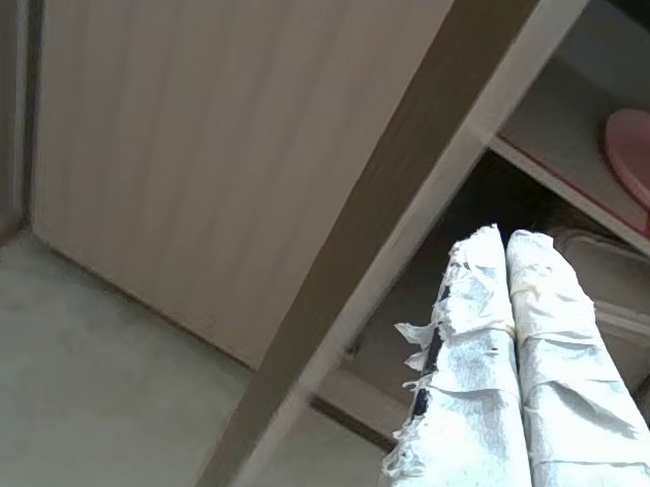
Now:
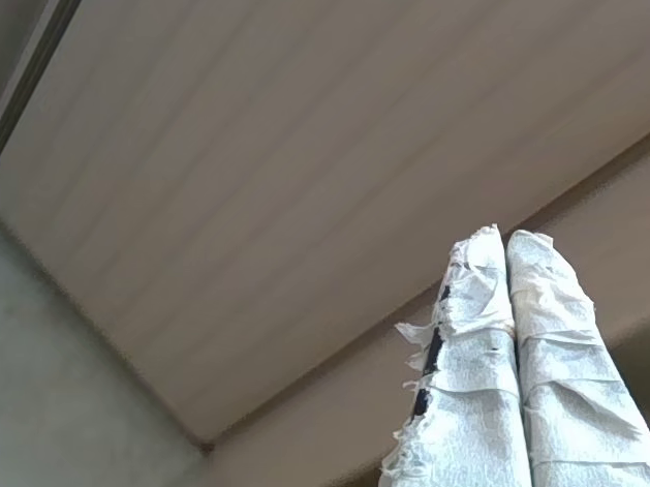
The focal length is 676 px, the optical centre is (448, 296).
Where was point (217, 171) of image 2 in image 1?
[212, 136]
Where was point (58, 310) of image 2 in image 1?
[132, 313]
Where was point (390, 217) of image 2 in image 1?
[373, 123]
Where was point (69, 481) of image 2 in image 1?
[192, 452]
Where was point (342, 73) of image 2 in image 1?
[283, 2]
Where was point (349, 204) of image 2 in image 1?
[334, 124]
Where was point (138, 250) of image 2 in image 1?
[176, 235]
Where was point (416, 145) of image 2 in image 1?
[371, 45]
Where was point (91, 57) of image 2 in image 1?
[69, 71]
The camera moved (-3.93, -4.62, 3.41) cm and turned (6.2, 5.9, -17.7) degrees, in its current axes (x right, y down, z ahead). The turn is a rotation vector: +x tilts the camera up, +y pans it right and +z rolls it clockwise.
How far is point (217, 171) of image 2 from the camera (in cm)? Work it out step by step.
Same point in image 1: (212, 136)
Lens distortion: small
Corrected for the turn = (212, 136) rotated by (-6.2, -5.9, 17.7) degrees = (190, 131)
Disparity in y = 131 - 171 = -40 px
Pixels from centre = 131 - 296 = -165 px
Depth = (focal length * move down - pixels from centre * move ahead) / disparity = (676 * (-4.62) - (-165) * 3.41) / (-40) = (-3123.12 - (-562.65)) / (-40) = -2560.47 / (-40) = 64.0 cm
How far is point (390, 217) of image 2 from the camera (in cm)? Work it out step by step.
Same point in image 1: (373, 123)
Lens distortion: small
Corrected for the turn = (373, 123) rotated by (-6.2, -5.9, 17.7) degrees = (350, 171)
Disparity in y = 171 - 217 = -46 px
Pixels from centre = 171 - 296 = -125 px
Depth = (focal length * move down - pixels from centre * move ahead) / disparity = (676 * (-4.62) - (-125) * 3.41) / (-46) = (-3123.12 - (-426.25)) / (-46) = -2696.87 / (-46) = 58.6 cm
